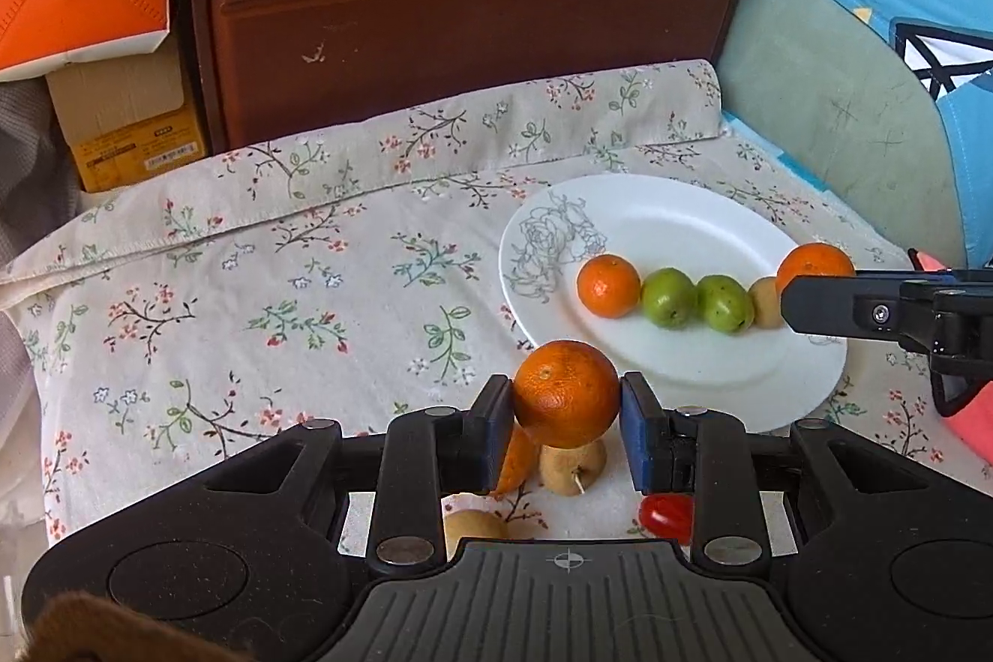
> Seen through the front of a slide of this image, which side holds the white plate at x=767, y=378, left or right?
right
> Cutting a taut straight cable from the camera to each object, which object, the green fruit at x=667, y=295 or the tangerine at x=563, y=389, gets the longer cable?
the green fruit
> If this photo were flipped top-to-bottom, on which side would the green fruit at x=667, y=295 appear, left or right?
right
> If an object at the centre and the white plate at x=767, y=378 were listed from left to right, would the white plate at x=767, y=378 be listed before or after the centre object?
after
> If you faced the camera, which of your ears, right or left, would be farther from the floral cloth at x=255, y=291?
left
